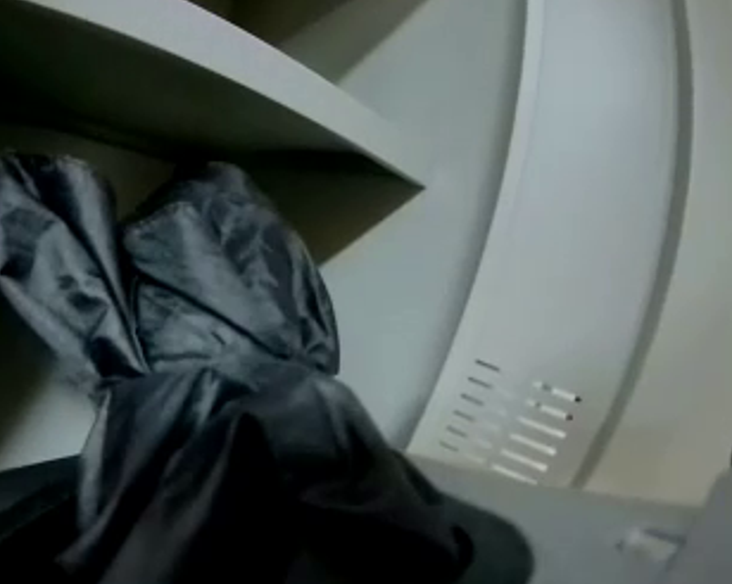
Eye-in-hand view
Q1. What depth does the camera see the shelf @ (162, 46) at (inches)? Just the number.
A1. 3.5

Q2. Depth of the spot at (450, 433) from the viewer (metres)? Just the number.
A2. 0.223

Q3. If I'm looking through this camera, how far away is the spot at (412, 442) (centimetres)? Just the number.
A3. 22.8

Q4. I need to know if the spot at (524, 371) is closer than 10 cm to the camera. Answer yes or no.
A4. No.

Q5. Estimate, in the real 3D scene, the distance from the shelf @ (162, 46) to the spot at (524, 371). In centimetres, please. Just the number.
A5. 23.3

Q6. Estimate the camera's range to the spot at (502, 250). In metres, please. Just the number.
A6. 0.213

